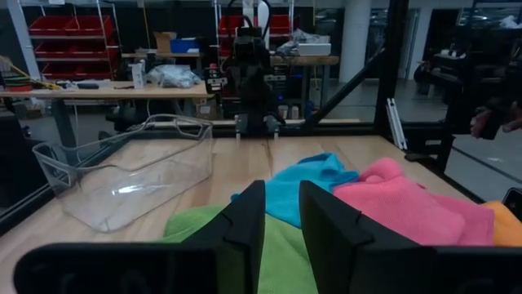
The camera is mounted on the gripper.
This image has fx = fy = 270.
Sideways, where's the blue towel at (320, 168) compared to the fingertips (inches)?
right 3.8 in
Sideways, where's the pink towel at (439, 220) compared to the fingertips (inches)?
right 7.6 in
The green towel at (285, 274): how far above or below the gripper axis, as the wrist camera sees it (inches)?
down 6.3 in
on the wrist cam picture how far up or down is the pink towel at (439, 220) from where the fingers aim
I need it in inches.
down 4.9 in
Determine the axial distance between the fingertips and the blue towel at (320, 168). I need it in inches.
around 14.2 in
